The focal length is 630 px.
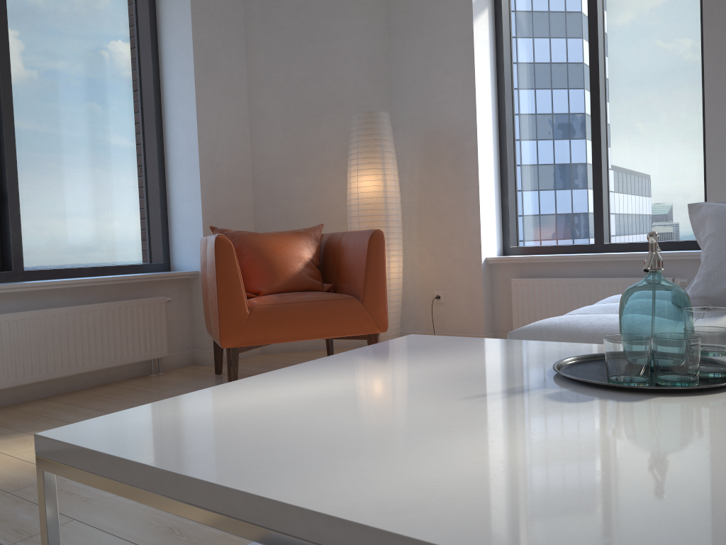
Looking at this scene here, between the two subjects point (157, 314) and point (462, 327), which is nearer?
point (157, 314)

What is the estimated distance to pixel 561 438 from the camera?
32.1 inches

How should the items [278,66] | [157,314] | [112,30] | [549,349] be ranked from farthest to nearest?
[278,66] → [112,30] → [157,314] → [549,349]

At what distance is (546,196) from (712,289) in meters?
2.10

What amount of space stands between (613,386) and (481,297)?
3.08 m

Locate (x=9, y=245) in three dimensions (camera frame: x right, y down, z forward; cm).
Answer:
(-188, -14, 334)

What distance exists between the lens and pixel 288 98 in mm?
4314

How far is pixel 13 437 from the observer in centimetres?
254

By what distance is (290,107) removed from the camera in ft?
14.2

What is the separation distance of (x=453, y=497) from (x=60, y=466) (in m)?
0.59

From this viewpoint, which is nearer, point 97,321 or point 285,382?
point 285,382

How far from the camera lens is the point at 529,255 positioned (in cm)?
406

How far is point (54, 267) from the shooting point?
12.0 feet

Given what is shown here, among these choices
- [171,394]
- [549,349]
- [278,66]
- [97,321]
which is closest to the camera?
[549,349]

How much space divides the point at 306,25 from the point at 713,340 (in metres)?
3.83

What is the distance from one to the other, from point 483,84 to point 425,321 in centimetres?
163

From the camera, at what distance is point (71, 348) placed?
10.8 ft

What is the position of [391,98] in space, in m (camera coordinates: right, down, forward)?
(0.20, -1.22, 4.42)

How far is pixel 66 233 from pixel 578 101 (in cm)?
331

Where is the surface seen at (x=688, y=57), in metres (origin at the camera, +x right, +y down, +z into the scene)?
(1.94, -1.28, 3.74)

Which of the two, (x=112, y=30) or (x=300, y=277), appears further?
(x=112, y=30)

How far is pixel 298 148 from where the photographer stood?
4336 mm

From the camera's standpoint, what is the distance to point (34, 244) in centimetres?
356
